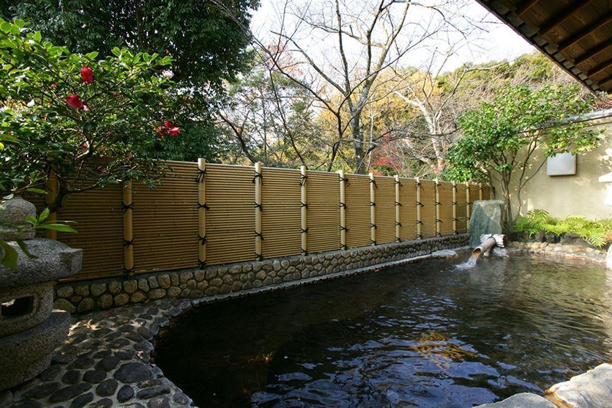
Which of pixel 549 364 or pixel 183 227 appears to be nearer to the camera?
pixel 549 364

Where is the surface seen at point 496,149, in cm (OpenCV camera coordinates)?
(756, -216, 1173)

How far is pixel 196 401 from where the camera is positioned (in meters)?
2.86

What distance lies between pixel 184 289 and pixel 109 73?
3578 millimetres

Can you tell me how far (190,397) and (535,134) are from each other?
15.0 metres

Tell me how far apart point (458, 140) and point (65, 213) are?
12898mm

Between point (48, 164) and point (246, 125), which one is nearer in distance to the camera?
point (48, 164)

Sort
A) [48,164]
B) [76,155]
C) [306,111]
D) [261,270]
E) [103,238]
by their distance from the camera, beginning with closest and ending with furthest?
[48,164] < [76,155] < [103,238] < [261,270] < [306,111]

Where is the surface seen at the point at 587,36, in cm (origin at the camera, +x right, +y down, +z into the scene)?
(249, -148, 262)

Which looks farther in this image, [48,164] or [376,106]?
[376,106]

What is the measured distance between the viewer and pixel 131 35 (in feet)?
28.1

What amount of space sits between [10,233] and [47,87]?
8.44 ft

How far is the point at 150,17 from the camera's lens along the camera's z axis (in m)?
8.34

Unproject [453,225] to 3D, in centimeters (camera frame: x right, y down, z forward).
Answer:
(593, 86, 1193)

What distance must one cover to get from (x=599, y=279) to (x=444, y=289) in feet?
13.9

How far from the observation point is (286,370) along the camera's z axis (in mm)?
3436

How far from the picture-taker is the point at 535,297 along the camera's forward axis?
5988mm

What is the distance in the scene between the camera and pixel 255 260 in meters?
6.30

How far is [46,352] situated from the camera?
8.70 ft

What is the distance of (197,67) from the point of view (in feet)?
29.7

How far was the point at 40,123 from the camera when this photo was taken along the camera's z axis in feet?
9.91

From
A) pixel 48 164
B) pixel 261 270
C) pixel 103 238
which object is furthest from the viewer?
pixel 261 270

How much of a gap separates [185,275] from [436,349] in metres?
4.16
